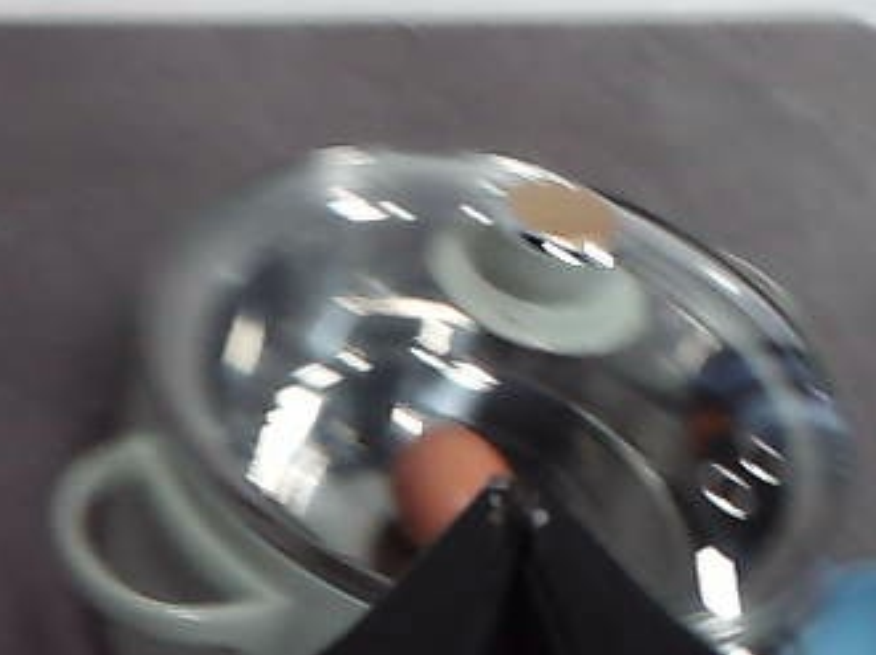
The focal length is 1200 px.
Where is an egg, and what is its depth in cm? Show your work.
Position in the image: (447, 465)
Edges: (398, 512), (482, 439)
Apparent span = sqrt((482 - 398)^2 + (512 - 439)^2) = 111 px
Actual span: about 4.1 cm
Depth = focal length * actual span / apparent span = 1200 * 4.1 / 111 = 44.3 cm
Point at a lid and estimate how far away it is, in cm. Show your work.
Position in the image: (375, 298)
Edges: (146, 345), (840, 422)
Apparent span = sqrt((840 - 146)^2 + (422 - 345)^2) = 698 px
Actual span: about 24.3 cm
Depth = focal length * actual span / apparent span = 1200 * 24.3 / 698 = 41.8 cm
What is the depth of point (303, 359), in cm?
43.3
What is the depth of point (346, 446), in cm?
46.3
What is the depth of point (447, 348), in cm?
46.1
